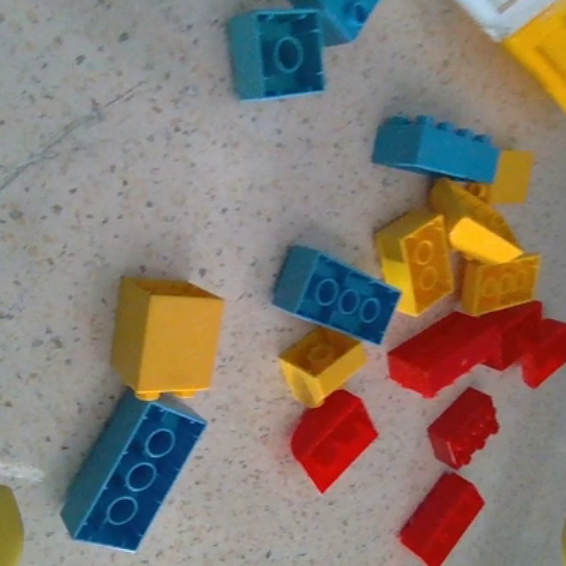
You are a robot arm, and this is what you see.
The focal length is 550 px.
**Which arrow key, right or left, moves a cursor on this image from the yellow lego near (167, 318) toward the long blue lego near (425, 147)?**
right

**If I put my fingers on the right side of the yellow lego near (167, 318), from the camera's view, are they between the yellow lego near (167, 318) and the long blue lego near (425, 147)?**
yes

**Relative to the blue brick near (127, 476), which way, right or left in the camera view, is the gripper's sideways misalignment?**
right

